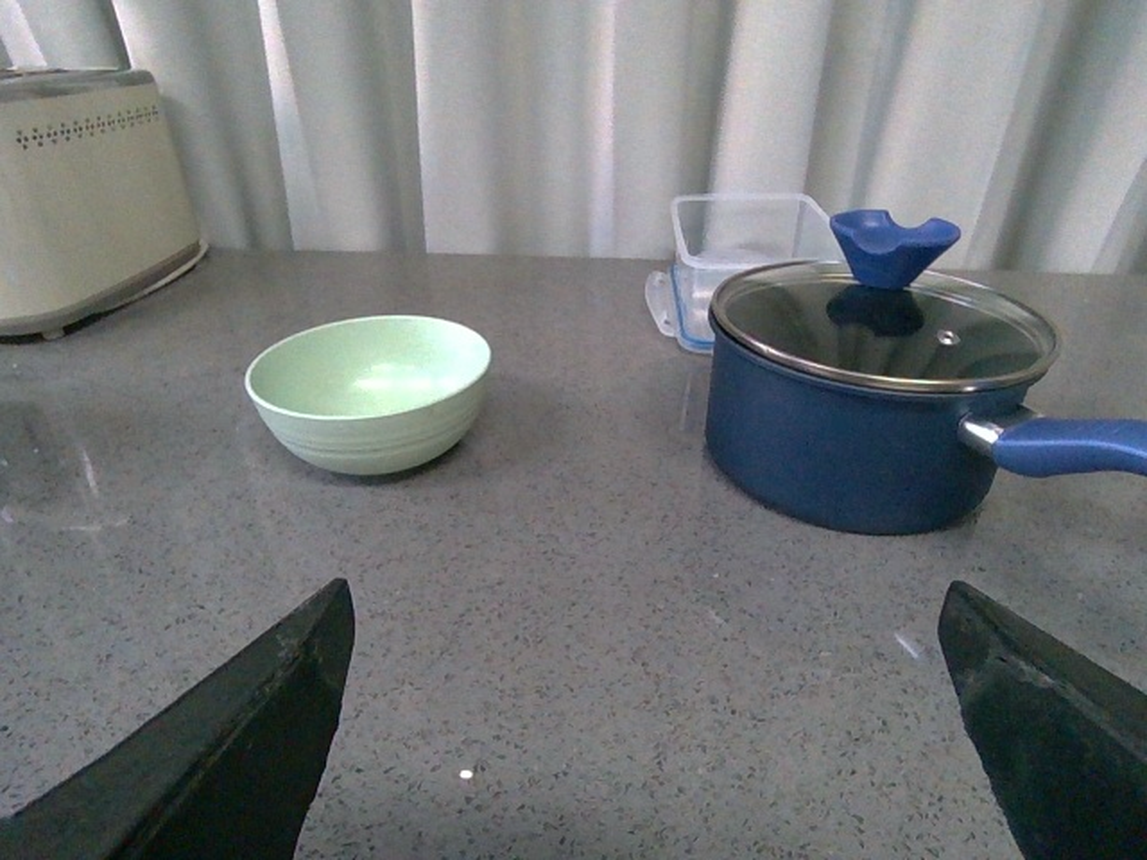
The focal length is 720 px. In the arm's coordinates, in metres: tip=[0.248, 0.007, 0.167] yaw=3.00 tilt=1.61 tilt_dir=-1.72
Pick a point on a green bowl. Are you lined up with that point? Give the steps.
Green bowl: pixel (368, 395)
Where the gripper would land if lowered vertically: below the picture
Error right in the picture ≈ -0.142 m
Error up in the picture ≈ 0.335 m
Picture right, in the arm's axes = (cos(yaw), sin(yaw)) = (cos(3.00), sin(3.00)) = (-0.990, 0.141)
Picture up, in the arm's axes = (-sin(yaw), cos(yaw)) = (-0.141, -0.990)
Move = error right × picture right + error up × picture up = -0.142 × (-0.990, 0.141) + 0.335 × (-0.141, -0.990) = (0.093, -0.352) m
Goal = tip + move = (0.248, 0.007) + (0.093, -0.352) = (0.341, -0.345) m
Length of the move = √(0.093² + (-0.352)²) = 0.364 m
Lined up (within 0.02 m)? 0.364 ≥ 0.02, so no
